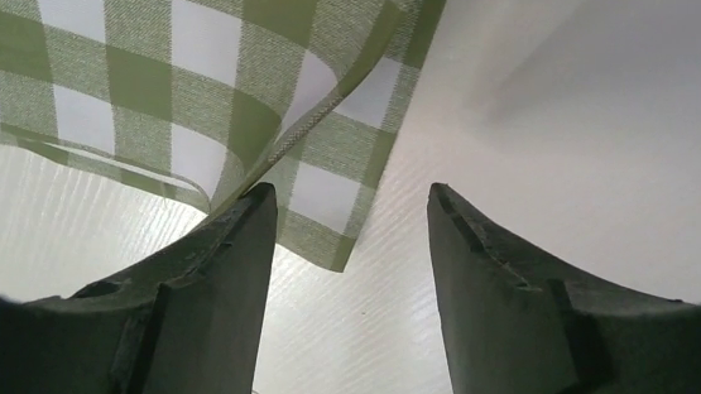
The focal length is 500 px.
Input: The cloth located at (193, 15) — left of the gripper or not?
Output: Yes
Input: How far in the gripper's pointing direction does the cloth located at (193, 15) lie beyond the fingertips? No need to be exact.
Output: To be level with the cloth located at (193, 15), the gripper must still advance 5 centimeters.
